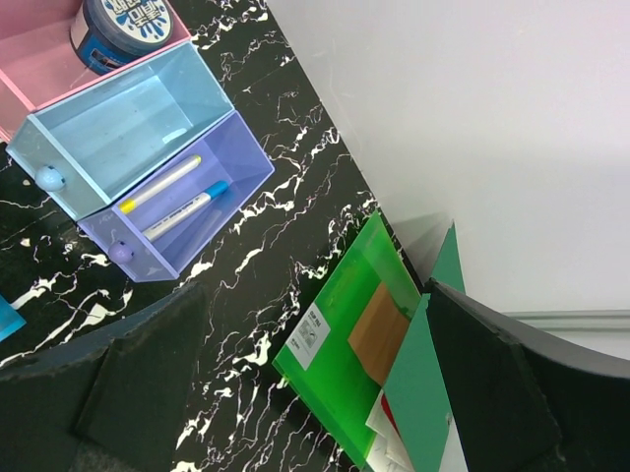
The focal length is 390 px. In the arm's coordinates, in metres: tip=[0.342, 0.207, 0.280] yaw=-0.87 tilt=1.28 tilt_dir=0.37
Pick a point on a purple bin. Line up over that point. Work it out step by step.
Purple bin: pixel (234, 159)
Where the gripper would land: (89, 320)
Offset right in the picture ≈ 0.114 m
Offset up in the picture ≈ 0.180 m
Picture right, in the arm's axes = (cos(yaw), sin(yaw)) = (cos(-0.87), sin(-0.87)) = (0.645, -0.764)
Picture up, in the arm's axes = (-sin(yaw), cos(yaw)) = (0.764, 0.645)
Move = offset right · picture right + offset up · picture up = 0.114 · (0.645, -0.764) + 0.180 · (0.764, 0.645) = (0.211, 0.029) m
New position = tip + move = (0.342, 0.207) + (0.211, 0.029) = (0.553, 0.236) m
Length of the move = √(0.211² + 0.029²) = 0.213 m
Lined up to begin with (within 0.02 m)? 0.213 ≥ 0.02, so no
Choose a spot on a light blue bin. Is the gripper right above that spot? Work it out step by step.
Light blue bin: pixel (103, 138)
Where the gripper would land: (89, 320)
Offset right in the picture ≈ -0.013 m (measured in the arm's xy plane; from this camera angle, the point appears right of the landing spot)
Offset up in the picture ≈ 0.164 m
Picture right, in the arm's axes = (cos(yaw), sin(yaw)) = (cos(-0.87), sin(-0.87)) = (0.645, -0.764)
Picture up, in the arm's axes = (-sin(yaw), cos(yaw)) = (0.764, 0.645)
Move = offset right · picture right + offset up · picture up = -0.013 · (0.645, -0.764) + 0.164 · (0.764, 0.645) = (0.117, 0.116) m
New position = tip + move = (0.342, 0.207) + (0.117, 0.116) = (0.459, 0.323) m
Length of the move = √(0.117² + 0.116²) = 0.165 m
Lined up (within 0.02 m)? 0.165 ≥ 0.02, so no
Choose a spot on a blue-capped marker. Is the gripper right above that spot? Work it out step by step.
Blue-capped marker: pixel (193, 206)
Where the gripper would land: (89, 320)
Offset right in the picture ≈ 0.079 m
Offset up in the picture ≈ 0.119 m
Picture right, in the arm's axes = (cos(yaw), sin(yaw)) = (cos(-0.87), sin(-0.87)) = (0.645, -0.764)
Picture up, in the arm's axes = (-sin(yaw), cos(yaw)) = (0.764, 0.645)
Move = offset right · picture right + offset up · picture up = 0.079 · (0.645, -0.764) + 0.119 · (0.764, 0.645) = (0.142, 0.016) m
New position = tip + move = (0.342, 0.207) + (0.142, 0.016) = (0.484, 0.223) m
Length of the move = √(0.142² + 0.016²) = 0.143 m
Lined up (within 0.02 m)? 0.143 ≥ 0.02, so no
